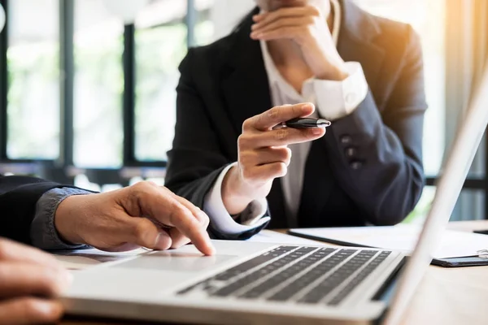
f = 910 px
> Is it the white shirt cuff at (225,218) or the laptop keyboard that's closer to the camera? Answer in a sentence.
Of the white shirt cuff at (225,218) and the laptop keyboard, nearest the camera position is the laptop keyboard.
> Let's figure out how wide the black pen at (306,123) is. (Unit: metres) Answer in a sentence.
The true width of the black pen at (306,123) is 0.011 metres.
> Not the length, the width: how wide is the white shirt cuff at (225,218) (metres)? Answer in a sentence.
The width across the white shirt cuff at (225,218) works out to 0.093 metres.
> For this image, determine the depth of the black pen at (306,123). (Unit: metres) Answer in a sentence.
The depth of the black pen at (306,123) is 1.033 metres.
